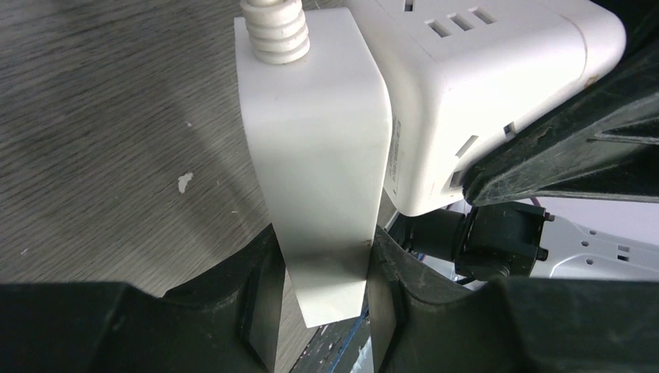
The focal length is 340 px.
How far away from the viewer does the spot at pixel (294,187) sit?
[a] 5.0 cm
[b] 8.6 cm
[b] 8.6 cm

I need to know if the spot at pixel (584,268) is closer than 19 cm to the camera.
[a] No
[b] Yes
[a] No

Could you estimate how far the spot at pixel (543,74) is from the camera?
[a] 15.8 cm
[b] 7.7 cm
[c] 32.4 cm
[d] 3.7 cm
[b] 7.7 cm

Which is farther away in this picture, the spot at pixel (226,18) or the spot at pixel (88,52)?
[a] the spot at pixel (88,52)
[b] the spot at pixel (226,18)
[b] the spot at pixel (226,18)

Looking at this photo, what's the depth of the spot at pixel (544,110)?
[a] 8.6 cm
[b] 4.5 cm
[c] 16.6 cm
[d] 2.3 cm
[a] 8.6 cm

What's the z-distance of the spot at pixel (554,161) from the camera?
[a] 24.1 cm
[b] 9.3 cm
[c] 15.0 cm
[b] 9.3 cm

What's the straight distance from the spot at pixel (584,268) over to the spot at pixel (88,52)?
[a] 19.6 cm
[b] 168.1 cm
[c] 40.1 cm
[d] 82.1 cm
[c] 40.1 cm

